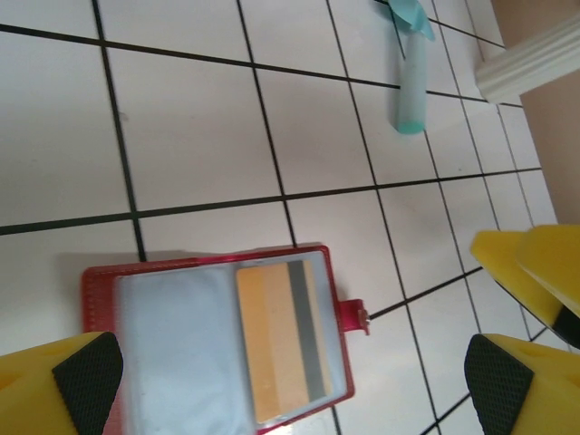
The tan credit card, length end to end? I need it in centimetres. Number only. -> 8.7
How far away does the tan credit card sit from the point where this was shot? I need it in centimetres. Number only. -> 21.9
